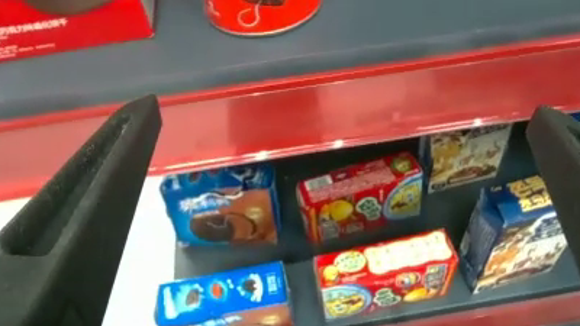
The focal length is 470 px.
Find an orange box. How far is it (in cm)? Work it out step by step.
Location: (379, 276)
Endpoints: (319, 289), (458, 259)
Size in pixels = sqrt((458 - 319)**2 + (289 - 259)**2) = 142 px
True size ~ 15.5 cm
Distance from the camera = focal length * true size / size in pixels = 470 * 15.5 / 142 = 51.3 cm
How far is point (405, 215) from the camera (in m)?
0.629
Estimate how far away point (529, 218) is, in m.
0.472
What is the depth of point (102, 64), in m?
0.245
